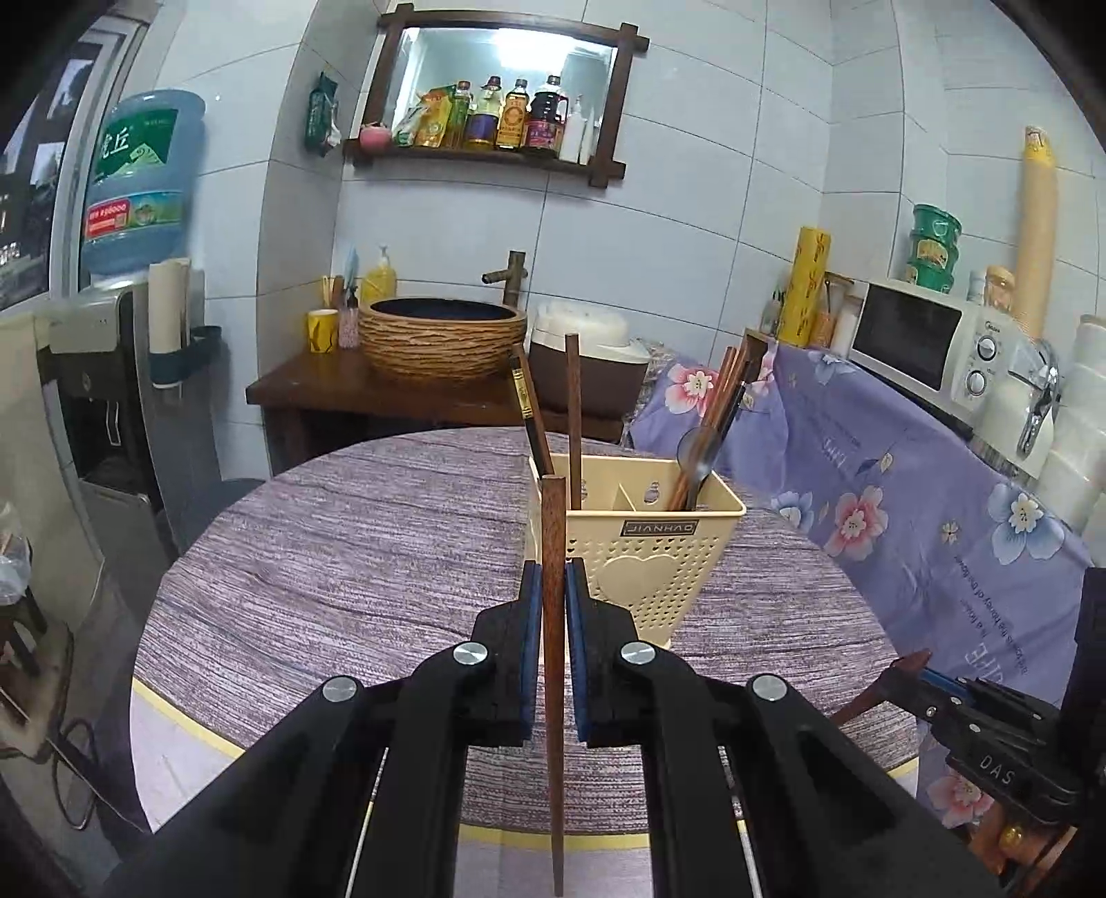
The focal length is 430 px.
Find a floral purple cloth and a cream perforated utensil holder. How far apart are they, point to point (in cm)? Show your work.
Floral purple cloth: pixel (912, 500), depth ~ 56.2 cm
Cream perforated utensil holder: pixel (650, 559), depth ~ 27.1 cm
Gap across the image ~ 58.4 cm
Depth gap = 56.2 - 27.1 = 29.1 cm
Straight-line distance = sqrt(gap across the image**2 + depth gap**2) = sqrt(58.4**2 + 29.1**2) = 65.2 cm
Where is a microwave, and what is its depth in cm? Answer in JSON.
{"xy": [907, 341], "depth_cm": 68.0}
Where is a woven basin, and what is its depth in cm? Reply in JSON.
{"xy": [408, 338], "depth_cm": 74.5}
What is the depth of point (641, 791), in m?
0.220
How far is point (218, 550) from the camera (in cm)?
33.0
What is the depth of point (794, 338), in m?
1.022
